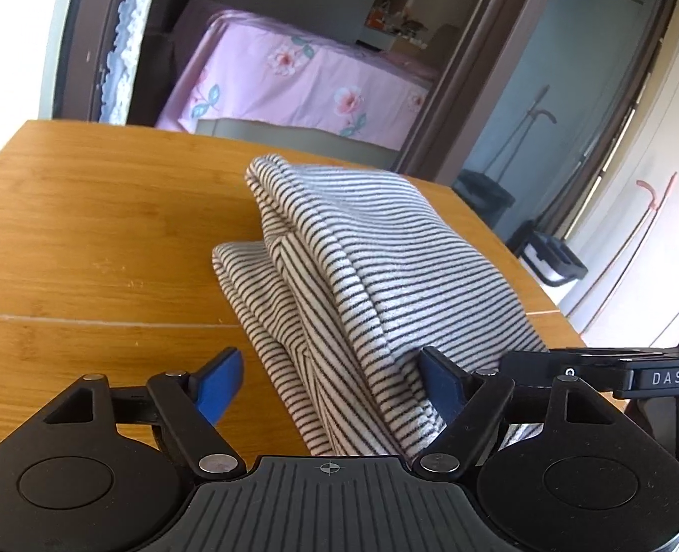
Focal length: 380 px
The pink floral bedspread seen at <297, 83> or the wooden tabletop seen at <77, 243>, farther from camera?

It would be the pink floral bedspread.

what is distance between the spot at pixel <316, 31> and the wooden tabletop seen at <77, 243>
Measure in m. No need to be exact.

Straight line: 3.34 metres.

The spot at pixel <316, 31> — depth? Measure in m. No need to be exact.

Approximately 2.77 metres.

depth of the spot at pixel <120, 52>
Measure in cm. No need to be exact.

Approximately 56 centimetres.

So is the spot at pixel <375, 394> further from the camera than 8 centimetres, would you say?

Yes

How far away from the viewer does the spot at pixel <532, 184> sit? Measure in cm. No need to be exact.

That's 141 centimetres.

